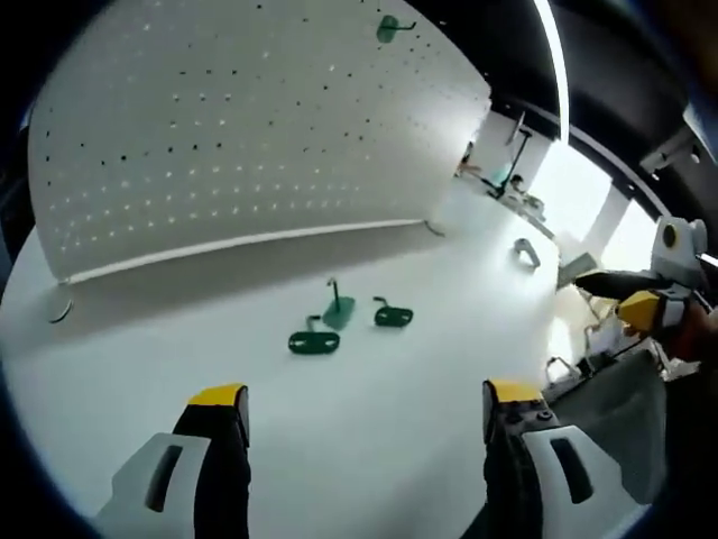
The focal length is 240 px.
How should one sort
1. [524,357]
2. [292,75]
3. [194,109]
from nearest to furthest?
[194,109]
[292,75]
[524,357]

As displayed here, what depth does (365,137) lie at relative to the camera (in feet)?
0.934

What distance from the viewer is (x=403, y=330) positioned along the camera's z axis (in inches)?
10.01

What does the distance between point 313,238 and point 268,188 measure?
106mm

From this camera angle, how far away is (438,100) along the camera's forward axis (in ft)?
0.996

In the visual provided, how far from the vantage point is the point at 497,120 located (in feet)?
12.276

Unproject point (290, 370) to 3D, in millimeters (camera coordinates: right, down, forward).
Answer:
(-60, 78, 178)

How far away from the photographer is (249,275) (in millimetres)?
241

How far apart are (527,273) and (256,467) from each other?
2.383 ft

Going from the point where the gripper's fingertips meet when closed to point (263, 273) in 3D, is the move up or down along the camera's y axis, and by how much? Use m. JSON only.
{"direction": "up", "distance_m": 0.052}

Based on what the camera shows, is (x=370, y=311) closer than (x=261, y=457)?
No

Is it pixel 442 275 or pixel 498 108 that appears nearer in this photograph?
pixel 442 275

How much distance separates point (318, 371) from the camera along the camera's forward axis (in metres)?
0.186

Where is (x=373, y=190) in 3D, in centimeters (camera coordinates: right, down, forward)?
(1.6, -13.5, 36.7)

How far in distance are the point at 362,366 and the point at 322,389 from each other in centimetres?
4.5

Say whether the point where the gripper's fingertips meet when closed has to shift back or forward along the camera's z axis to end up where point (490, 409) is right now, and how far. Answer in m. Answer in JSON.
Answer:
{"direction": "back", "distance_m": 0.051}

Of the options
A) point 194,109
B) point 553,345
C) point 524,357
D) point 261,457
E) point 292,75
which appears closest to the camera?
point 261,457

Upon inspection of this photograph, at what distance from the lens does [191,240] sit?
0.731ft

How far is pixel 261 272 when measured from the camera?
252 mm

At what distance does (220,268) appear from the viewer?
0.232m

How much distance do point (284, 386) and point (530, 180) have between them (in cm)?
565.4

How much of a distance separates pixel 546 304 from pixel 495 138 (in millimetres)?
5080

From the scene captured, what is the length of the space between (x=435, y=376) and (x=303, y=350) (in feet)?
0.433

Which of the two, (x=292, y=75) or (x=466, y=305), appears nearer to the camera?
(x=292, y=75)

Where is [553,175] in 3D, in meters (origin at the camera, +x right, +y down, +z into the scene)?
(4.094, -2.119, 3.558)

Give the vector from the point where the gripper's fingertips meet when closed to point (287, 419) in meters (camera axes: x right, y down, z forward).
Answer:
(-0.052, 0.055, 0.021)

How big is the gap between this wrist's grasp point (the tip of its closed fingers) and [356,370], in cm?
8.2
